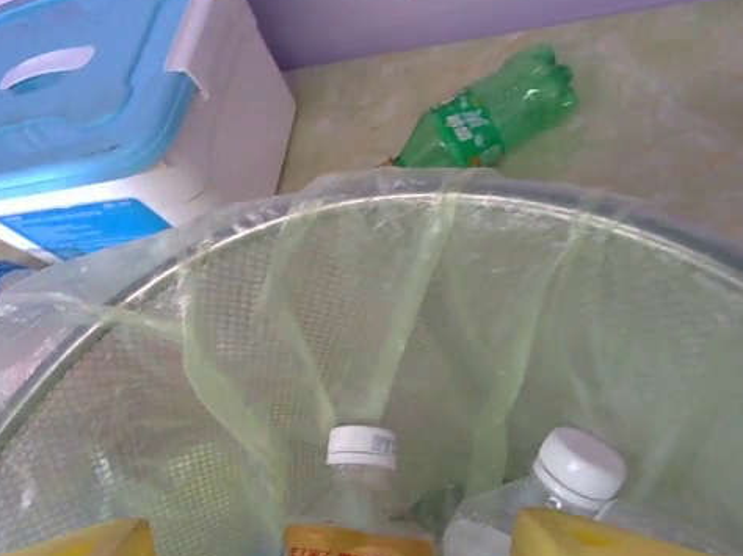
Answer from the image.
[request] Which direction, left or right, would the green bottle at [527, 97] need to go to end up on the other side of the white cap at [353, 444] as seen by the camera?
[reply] left
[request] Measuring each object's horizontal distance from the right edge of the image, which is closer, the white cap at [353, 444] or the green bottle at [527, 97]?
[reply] the green bottle
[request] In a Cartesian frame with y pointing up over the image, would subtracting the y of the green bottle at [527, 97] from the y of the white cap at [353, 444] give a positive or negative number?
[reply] negative
